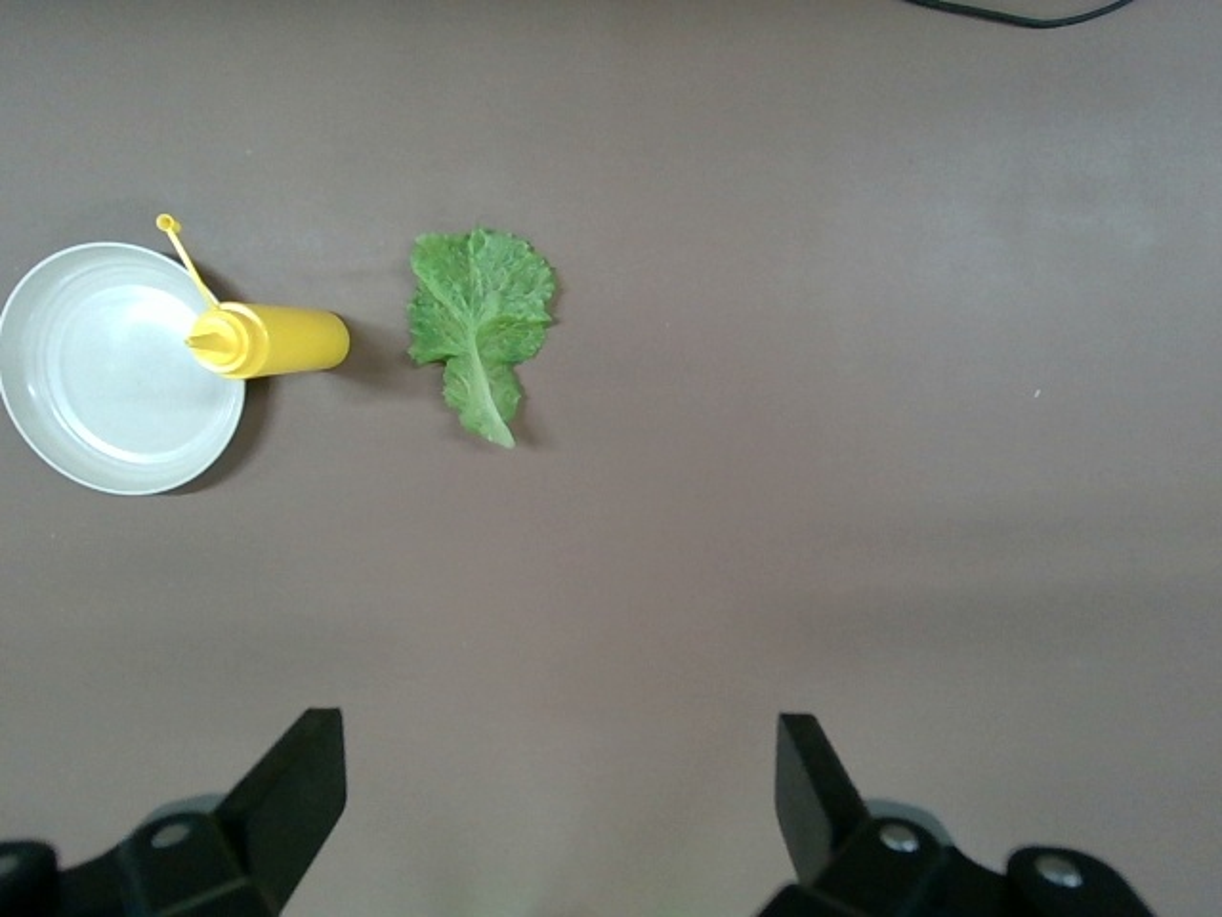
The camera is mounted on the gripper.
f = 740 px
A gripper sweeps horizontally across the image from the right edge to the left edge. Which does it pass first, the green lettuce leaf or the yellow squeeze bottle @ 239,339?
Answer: the green lettuce leaf
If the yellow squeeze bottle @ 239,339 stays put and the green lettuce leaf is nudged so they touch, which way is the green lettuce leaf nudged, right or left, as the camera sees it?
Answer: left
